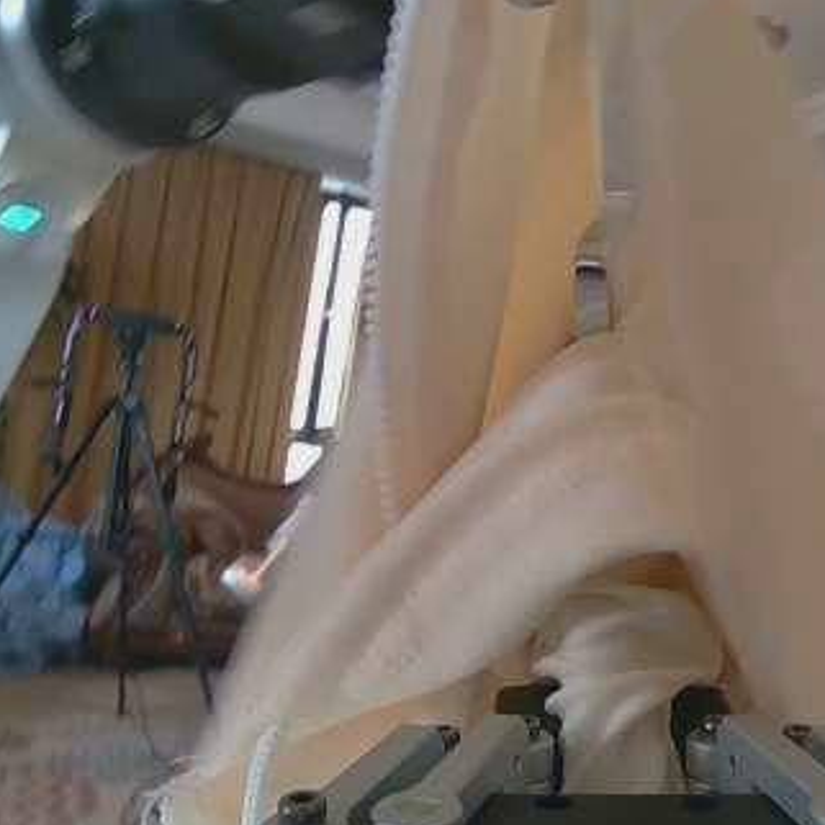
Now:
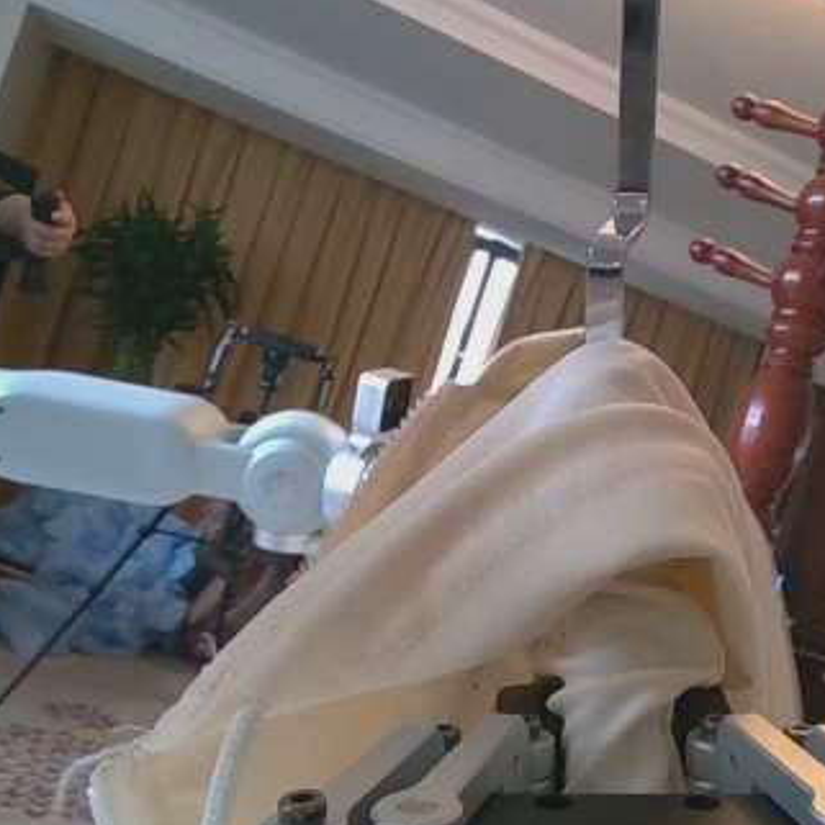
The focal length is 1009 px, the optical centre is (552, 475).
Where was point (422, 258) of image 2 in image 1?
[271, 218]
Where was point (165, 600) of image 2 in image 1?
[62, 608]
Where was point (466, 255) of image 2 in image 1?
[316, 210]
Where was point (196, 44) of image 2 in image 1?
out of view
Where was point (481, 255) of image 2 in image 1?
[332, 208]
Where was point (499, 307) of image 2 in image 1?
[359, 258]
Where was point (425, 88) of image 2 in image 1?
hidden
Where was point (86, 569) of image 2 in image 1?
out of view
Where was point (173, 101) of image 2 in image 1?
out of view
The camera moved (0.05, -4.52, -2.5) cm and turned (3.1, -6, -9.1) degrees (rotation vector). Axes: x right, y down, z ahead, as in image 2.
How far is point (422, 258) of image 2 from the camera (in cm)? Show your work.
Match in image 1: (271, 218)
Lens distortion: small
Without the rotation = (271, 218) rotated by (-3.1, 6, 9.1) degrees = (423, 249)
Parallax in y = 249 - 258 = -9 px, too small to triangulate
Depth by eye ≈ 501.7 cm
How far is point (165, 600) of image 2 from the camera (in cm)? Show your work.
Match in image 1: (62, 608)
Lens distortion: small
Without the rotation = (62, 608) rotated by (-3.1, 6, 9.1) degrees = (165, 588)
Parallax in y = 588 - 600 = -12 px
Pixels from centre = 588 - 475 = 113 px
Depth = (focal length * move down - pixels from centre * move ahead) / parallax = (1009 * (-4.52) - 113 * (-2.5)) / (-12) = (-4560.68 - (-282.5)) / (-12) = -4278.18 / (-12) = 356.5 cm
